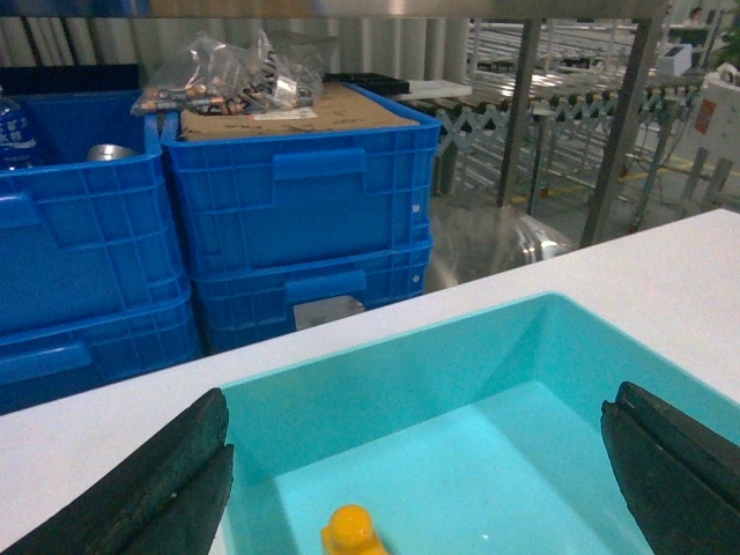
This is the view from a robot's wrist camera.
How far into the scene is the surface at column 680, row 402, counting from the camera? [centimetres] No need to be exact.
33 centimeters
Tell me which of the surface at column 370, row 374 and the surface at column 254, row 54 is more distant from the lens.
The surface at column 254, row 54
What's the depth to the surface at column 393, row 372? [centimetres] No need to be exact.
37 centimeters
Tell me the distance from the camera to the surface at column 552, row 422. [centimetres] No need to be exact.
41 centimeters
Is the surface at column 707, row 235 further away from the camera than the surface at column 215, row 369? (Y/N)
Y
